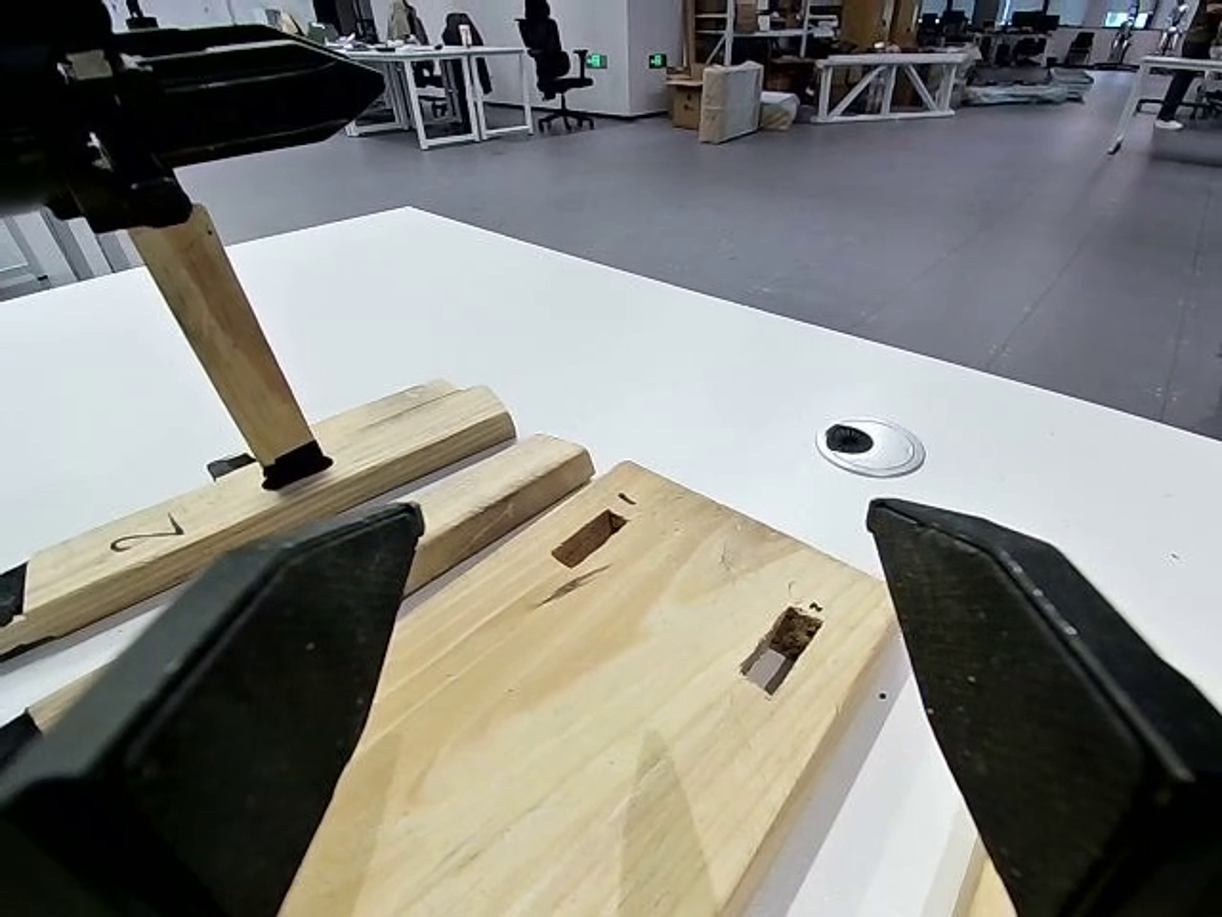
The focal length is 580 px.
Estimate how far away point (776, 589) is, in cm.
20.9
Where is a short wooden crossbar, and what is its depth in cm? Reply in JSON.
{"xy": [231, 344], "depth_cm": 23.5}
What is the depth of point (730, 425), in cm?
34.3
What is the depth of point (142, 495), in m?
0.304
